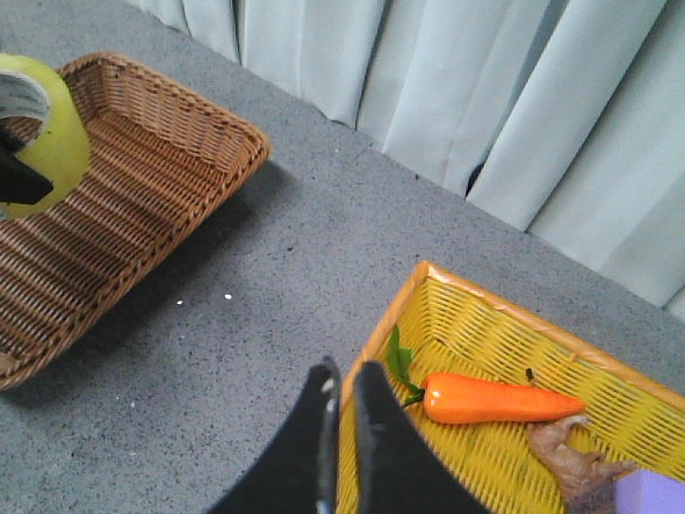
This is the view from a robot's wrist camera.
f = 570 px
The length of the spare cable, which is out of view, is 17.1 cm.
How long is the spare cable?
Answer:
17.1 cm
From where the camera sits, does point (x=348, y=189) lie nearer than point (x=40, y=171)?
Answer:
no
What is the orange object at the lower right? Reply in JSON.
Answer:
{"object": "toy carrot"}
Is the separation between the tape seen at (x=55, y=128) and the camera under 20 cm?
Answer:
no
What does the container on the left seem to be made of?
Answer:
It seems to be made of woven wicker.
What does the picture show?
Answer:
Two baskets sit on a speckled grey surface beside pale curtains, with a toy carrot and other items in the yellow one and a yellow object held at the left edge.
